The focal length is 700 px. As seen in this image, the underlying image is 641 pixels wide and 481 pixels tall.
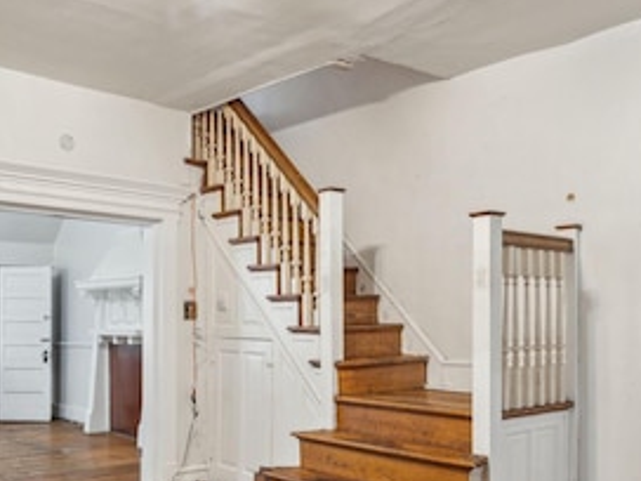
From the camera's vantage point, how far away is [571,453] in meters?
3.78

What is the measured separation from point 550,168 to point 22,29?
9.72 ft

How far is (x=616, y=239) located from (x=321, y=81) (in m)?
2.58

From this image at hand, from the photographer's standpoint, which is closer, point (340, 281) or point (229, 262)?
point (340, 281)

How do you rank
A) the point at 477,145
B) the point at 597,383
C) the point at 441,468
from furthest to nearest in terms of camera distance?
the point at 477,145 → the point at 597,383 → the point at 441,468

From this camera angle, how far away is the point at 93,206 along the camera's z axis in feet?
15.5

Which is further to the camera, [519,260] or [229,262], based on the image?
[229,262]

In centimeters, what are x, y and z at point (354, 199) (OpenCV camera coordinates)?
(23, -27, 524)

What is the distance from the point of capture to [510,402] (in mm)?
3431

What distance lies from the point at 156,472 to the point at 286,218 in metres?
2.06

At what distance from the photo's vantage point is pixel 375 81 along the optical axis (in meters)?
5.17

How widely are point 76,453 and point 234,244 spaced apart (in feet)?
10.1

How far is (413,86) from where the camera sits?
492 cm

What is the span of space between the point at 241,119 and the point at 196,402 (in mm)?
2070

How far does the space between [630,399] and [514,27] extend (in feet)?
6.62

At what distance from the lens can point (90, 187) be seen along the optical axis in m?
4.69

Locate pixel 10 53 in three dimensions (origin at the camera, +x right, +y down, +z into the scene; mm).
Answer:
(-1790, -1057, 4096)

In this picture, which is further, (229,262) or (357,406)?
(229,262)

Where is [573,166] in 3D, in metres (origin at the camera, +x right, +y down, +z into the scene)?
(1.36, -0.38, 4.08)

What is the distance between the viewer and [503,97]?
4.43m

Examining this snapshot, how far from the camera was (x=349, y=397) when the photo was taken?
4.07 meters

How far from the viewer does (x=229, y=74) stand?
455 cm

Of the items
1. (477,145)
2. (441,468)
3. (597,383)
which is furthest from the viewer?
(477,145)
